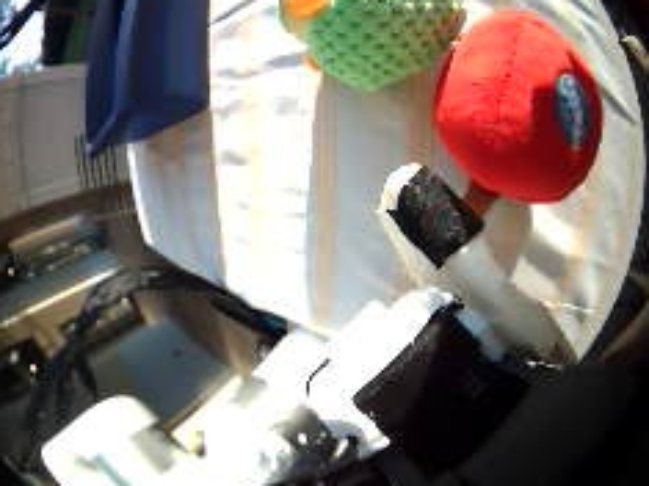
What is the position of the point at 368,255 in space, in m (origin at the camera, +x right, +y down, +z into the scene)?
(0.032, 0.010, 0.155)

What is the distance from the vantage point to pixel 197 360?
272.8cm

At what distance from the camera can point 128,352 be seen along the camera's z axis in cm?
242.2

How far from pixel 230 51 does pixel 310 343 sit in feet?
1.026

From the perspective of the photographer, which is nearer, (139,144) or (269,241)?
(269,241)

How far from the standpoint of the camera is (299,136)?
139mm

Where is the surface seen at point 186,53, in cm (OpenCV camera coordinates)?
(-11.8, -16.4, 11.0)

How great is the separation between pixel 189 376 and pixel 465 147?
3713 millimetres

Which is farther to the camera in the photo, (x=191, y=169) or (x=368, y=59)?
(x=191, y=169)

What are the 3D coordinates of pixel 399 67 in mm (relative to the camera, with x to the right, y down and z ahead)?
(37, -75, 71)

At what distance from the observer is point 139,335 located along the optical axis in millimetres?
2788

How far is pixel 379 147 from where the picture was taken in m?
0.121

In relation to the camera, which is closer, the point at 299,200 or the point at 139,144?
the point at 299,200

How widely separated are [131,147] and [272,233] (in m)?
0.370

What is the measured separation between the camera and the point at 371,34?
0.055 m

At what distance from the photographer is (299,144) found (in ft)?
0.466

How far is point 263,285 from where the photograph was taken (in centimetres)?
22.4

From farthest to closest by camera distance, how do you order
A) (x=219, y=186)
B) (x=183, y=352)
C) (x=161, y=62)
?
(x=183, y=352)
(x=219, y=186)
(x=161, y=62)

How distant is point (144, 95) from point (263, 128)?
100 mm

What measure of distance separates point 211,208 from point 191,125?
3.91 inches

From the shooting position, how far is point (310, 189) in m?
0.153

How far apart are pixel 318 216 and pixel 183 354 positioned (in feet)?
12.731

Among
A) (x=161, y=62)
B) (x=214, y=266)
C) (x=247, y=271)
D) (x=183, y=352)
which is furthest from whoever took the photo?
(x=183, y=352)
